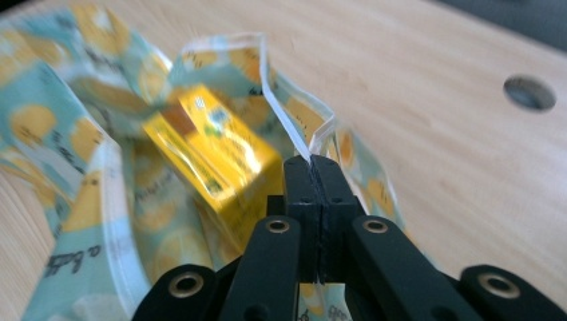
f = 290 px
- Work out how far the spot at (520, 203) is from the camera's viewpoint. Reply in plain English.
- Close to 9.5 inches.
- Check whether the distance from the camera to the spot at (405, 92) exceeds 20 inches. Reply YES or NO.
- NO
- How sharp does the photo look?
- Somewhat soft and blurry
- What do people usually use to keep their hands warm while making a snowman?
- Gloves or mittens
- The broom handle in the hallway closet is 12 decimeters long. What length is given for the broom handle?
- 12 decimeters
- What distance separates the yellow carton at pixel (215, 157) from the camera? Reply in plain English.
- That's 4.9 inches.
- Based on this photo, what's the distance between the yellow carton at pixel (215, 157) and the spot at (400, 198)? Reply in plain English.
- Roughly 7.0 inches.
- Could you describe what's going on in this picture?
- A black gripper is pinching the pale edge of a light blue fabric bag or cloth printed with yellow shapes. A shiny yellow carton sits among its folds. Everything rests on a light wood-grain surface with a round hole in it.
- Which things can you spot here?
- Black gripper, patterned fabric, yellow carton, wooden surface, round hole
